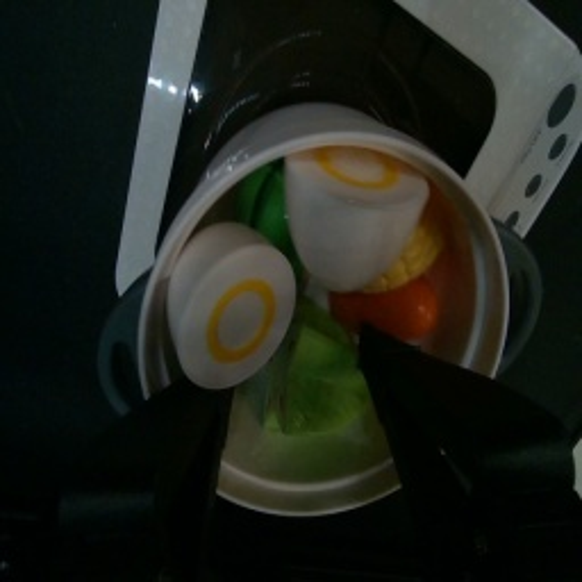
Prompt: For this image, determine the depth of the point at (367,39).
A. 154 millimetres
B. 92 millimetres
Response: A.

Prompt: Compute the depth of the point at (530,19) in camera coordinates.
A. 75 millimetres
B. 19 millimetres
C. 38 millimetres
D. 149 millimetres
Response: D.

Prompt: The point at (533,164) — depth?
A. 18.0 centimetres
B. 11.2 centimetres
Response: A.

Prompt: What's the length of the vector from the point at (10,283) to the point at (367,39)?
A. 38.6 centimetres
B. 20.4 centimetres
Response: B.

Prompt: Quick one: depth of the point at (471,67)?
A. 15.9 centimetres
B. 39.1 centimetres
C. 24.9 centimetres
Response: A.

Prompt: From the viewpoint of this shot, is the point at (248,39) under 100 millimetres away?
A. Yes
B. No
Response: B.

